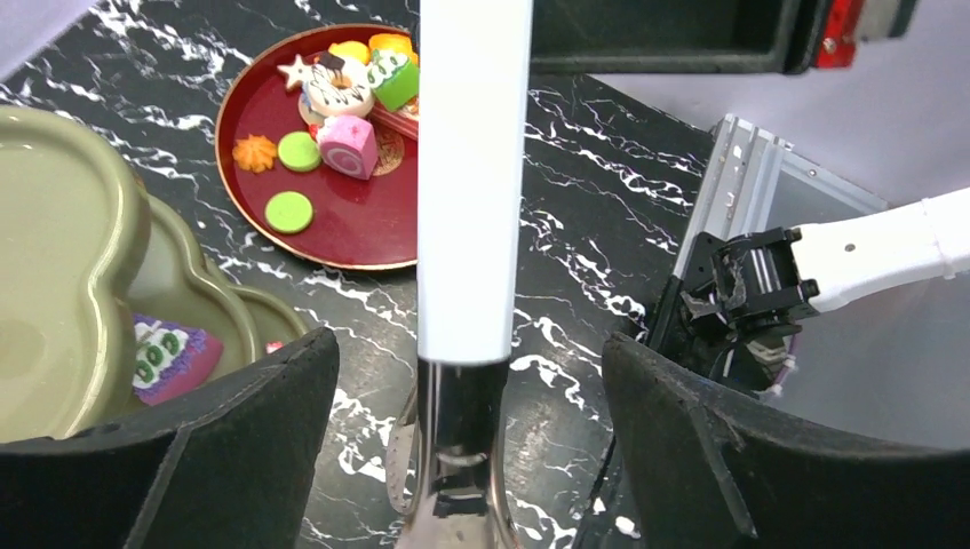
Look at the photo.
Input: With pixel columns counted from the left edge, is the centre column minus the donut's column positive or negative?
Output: positive
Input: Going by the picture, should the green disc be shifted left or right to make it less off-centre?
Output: right
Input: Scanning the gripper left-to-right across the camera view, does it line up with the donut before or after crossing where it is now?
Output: before
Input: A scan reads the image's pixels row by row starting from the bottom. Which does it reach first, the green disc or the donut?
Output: the green disc
